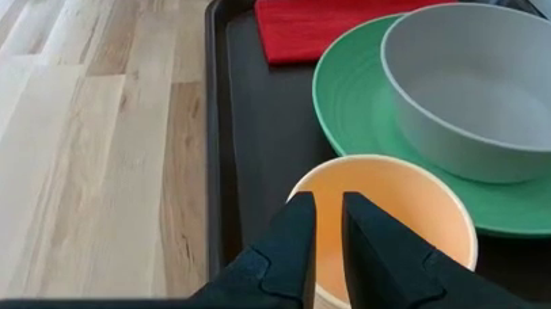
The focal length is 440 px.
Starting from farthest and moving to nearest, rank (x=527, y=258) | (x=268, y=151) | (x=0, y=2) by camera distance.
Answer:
(x=0, y=2), (x=268, y=151), (x=527, y=258)

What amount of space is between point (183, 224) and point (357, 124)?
15.6 centimetres

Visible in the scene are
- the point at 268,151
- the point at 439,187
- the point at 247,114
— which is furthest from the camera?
the point at 247,114

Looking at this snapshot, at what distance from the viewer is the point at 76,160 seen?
0.352 meters

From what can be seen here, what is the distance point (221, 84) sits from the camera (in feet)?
1.318

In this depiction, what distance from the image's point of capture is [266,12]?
47.8 centimetres

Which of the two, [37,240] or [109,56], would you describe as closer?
[37,240]

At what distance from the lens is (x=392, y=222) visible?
0.283 feet

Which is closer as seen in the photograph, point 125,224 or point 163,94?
point 125,224

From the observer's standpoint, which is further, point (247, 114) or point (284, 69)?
point (284, 69)

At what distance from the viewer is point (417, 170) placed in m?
0.219

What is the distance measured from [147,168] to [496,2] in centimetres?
43.9

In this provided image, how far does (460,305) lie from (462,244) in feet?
0.511

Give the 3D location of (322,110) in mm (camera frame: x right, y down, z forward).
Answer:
(36, -34, 334)

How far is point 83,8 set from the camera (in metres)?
0.515

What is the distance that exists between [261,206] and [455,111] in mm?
188

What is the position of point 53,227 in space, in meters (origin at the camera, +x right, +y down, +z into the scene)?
(-0.153, 0.050, 0.310)

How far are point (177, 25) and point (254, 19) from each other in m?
0.086

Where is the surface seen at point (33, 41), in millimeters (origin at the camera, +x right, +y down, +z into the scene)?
(-256, -120, 468)

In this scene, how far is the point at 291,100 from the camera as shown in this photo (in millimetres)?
396

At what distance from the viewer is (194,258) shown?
29.2 centimetres

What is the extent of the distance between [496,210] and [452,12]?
6.76 inches

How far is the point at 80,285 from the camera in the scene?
0.920 ft
